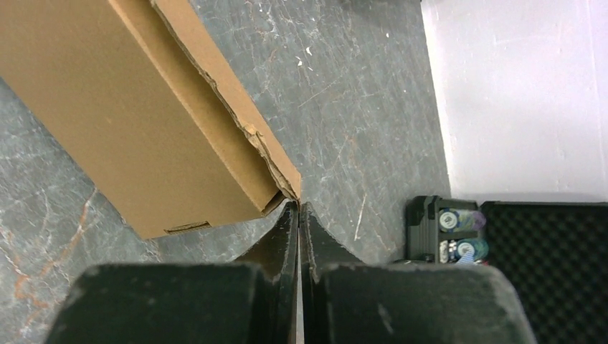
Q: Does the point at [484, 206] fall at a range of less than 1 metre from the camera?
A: yes
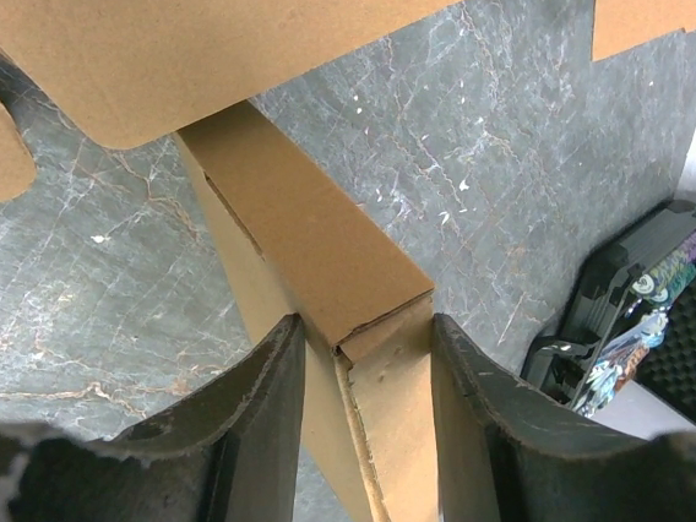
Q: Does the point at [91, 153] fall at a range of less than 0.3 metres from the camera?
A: yes
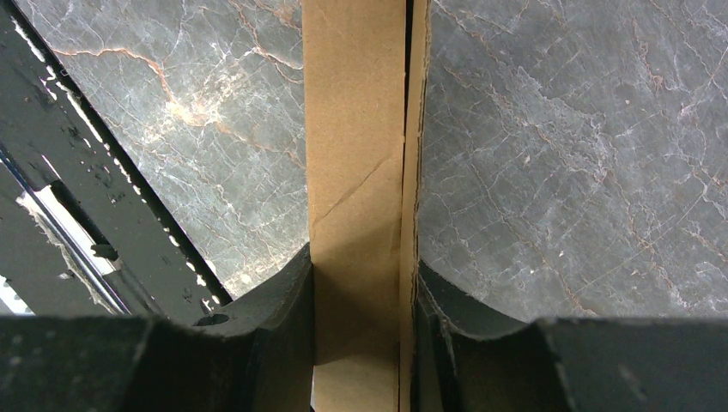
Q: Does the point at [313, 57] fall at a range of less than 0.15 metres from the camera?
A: yes
